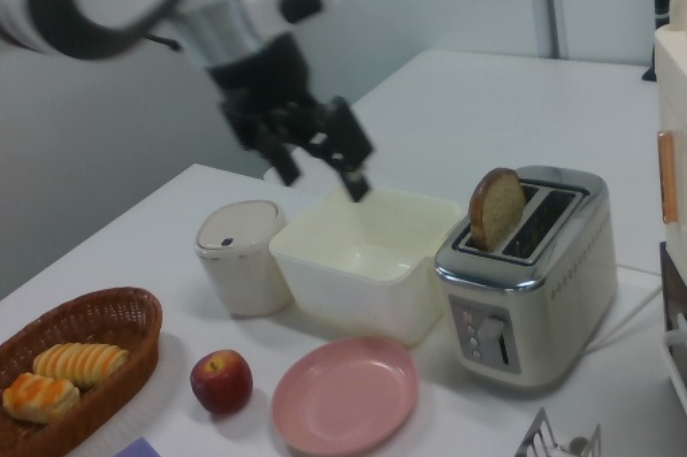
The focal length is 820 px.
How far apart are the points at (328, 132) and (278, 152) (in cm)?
11.8
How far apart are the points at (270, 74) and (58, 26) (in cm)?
17.0
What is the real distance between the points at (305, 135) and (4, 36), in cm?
23.5
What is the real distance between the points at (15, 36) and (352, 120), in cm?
25.2
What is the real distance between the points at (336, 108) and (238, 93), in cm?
7.8
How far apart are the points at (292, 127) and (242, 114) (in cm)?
4.3
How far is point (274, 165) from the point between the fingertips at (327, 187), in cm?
5.3
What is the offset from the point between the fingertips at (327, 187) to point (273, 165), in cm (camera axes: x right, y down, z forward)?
-5.1, -2.0, 0.6
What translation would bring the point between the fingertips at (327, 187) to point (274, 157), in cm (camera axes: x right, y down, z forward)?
-4.9, -2.7, 0.3
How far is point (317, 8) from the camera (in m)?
0.612
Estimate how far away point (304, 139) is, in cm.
68.0
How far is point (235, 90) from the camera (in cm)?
64.2
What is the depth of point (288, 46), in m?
0.643
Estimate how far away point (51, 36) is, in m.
0.516
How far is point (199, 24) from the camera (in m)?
0.595
